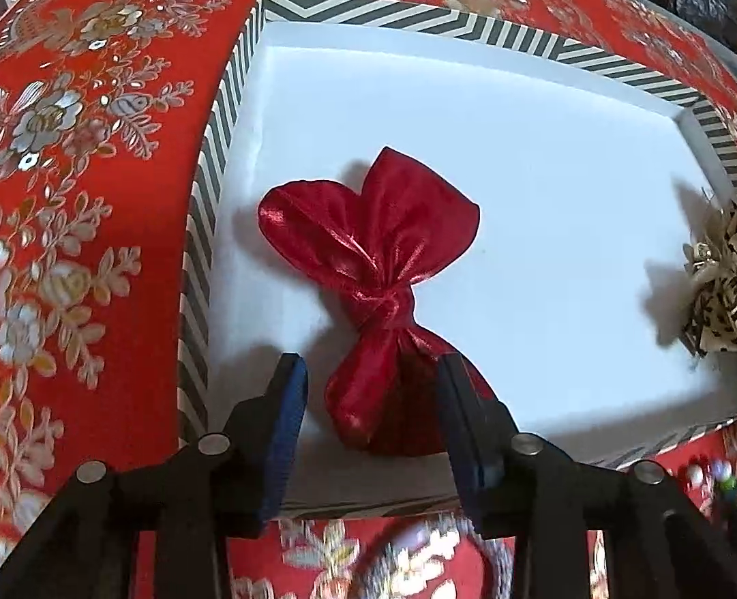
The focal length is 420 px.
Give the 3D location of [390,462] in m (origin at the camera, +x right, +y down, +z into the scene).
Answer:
(0.007, 0.054, 0.132)

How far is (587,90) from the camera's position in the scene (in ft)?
0.752

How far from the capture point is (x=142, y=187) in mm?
159

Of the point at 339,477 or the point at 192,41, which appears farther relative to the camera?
the point at 192,41

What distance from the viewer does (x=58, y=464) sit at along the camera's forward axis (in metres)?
0.111

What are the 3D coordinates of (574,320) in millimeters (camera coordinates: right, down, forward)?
(87, 11, 162)

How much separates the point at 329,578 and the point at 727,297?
21.5cm

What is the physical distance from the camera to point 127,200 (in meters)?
0.155

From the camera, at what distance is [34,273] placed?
135mm

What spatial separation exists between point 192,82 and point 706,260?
30.7cm

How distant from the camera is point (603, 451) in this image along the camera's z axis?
14.1 cm

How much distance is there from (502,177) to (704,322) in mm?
130

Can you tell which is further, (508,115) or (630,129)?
(630,129)

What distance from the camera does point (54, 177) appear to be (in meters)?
0.154

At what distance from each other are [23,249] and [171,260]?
7.7cm

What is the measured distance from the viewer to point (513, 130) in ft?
0.661

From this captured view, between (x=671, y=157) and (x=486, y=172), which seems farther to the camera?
(x=671, y=157)

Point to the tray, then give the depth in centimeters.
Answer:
(509, 32), 19.4 centimeters
